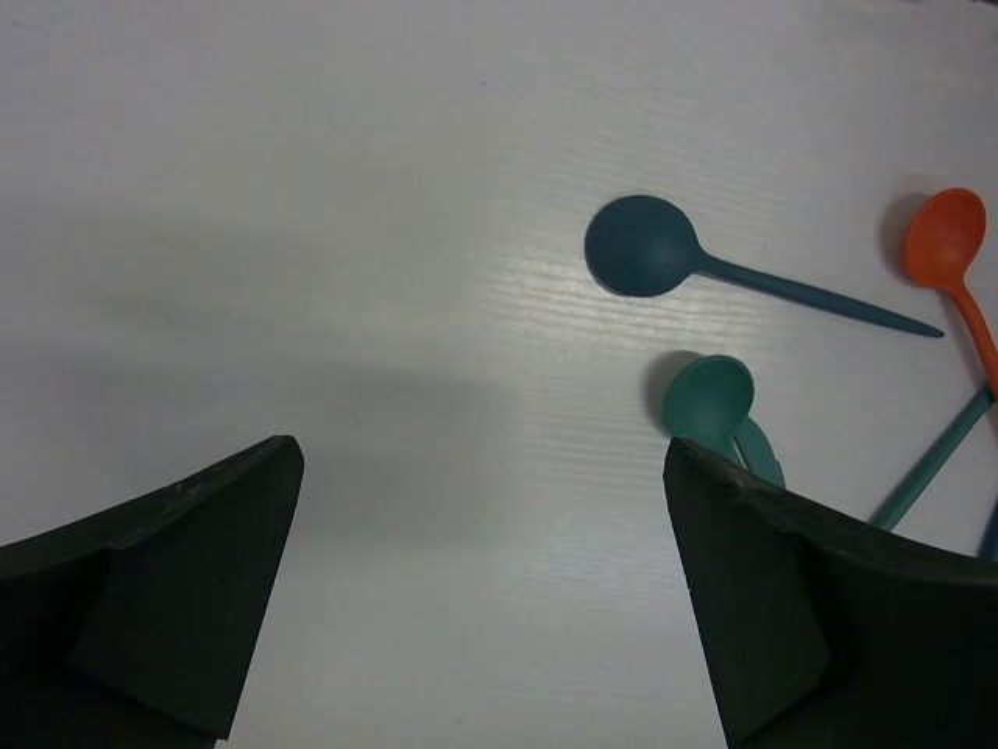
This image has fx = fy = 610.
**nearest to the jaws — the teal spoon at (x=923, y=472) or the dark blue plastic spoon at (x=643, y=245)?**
The dark blue plastic spoon.

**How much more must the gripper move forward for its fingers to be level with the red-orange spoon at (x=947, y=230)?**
14 cm.

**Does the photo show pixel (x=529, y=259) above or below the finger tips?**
Above.

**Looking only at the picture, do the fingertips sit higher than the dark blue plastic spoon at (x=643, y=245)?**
No.

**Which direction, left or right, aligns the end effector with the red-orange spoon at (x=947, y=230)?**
Right.

